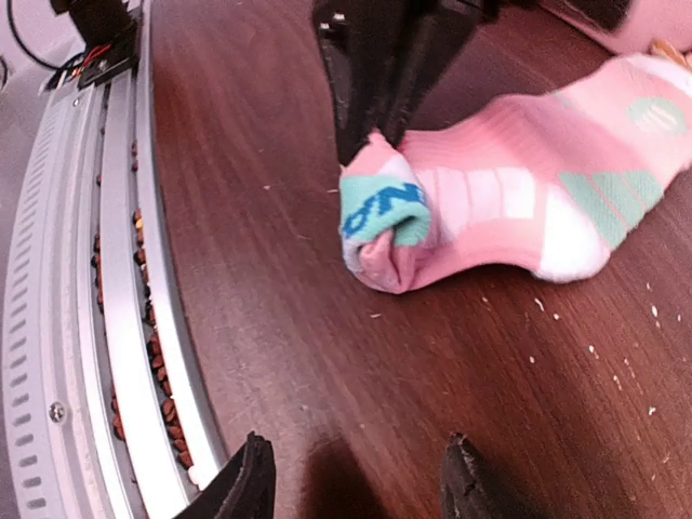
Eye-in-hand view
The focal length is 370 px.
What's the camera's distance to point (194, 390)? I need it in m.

About 0.132 m.

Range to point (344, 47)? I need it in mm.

About 144 mm.

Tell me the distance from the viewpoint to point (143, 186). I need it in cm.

About 19.0 cm.

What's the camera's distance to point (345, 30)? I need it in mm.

About 134 mm.

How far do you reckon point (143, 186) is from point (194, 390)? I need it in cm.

About 12.7 cm.

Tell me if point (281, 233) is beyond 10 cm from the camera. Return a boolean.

True

